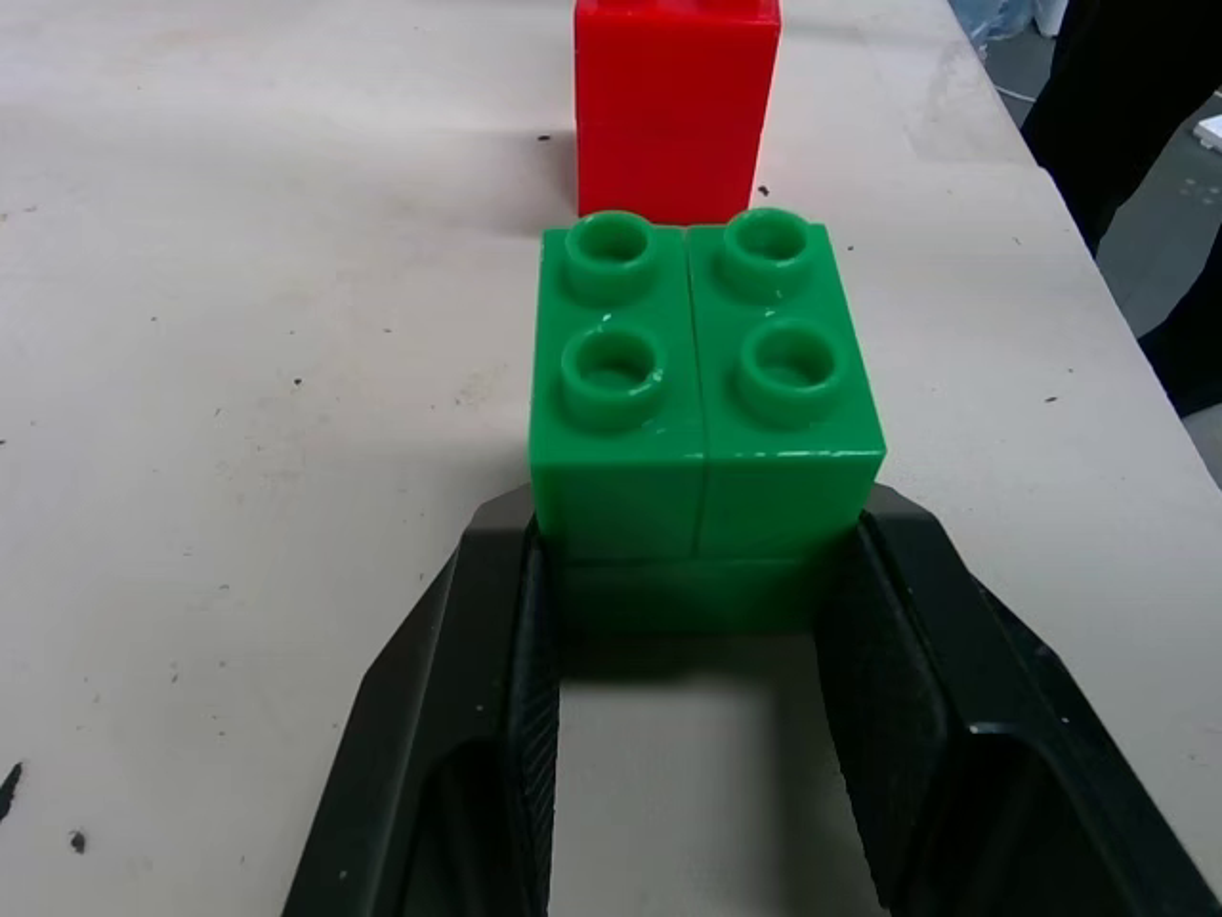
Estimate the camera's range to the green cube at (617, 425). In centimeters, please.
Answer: About 7.2 centimeters
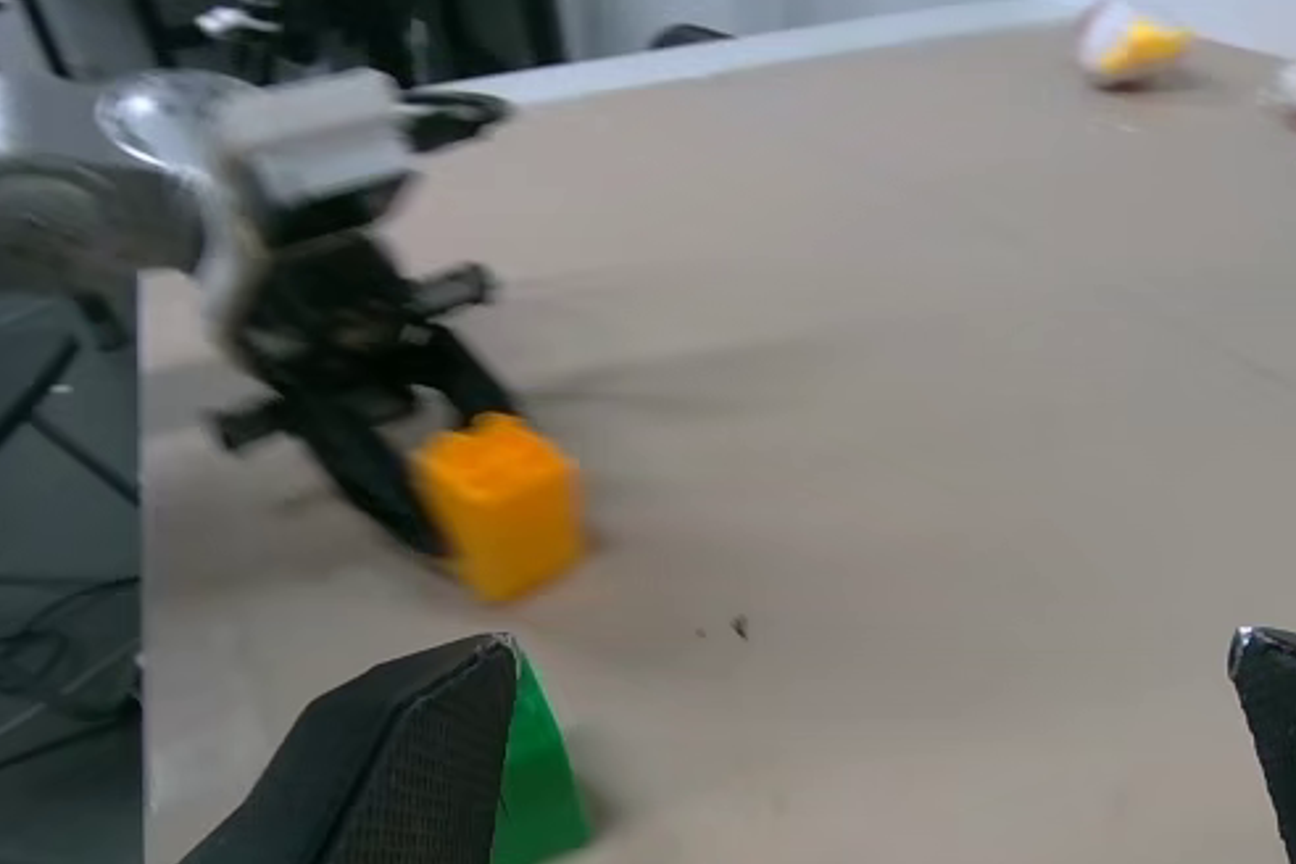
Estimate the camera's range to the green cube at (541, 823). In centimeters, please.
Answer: About 21.7 centimeters
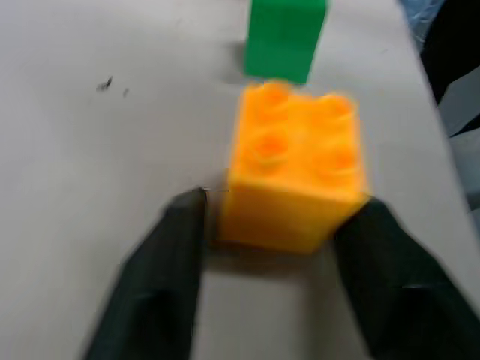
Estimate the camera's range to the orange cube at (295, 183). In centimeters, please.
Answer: About 7.5 centimeters
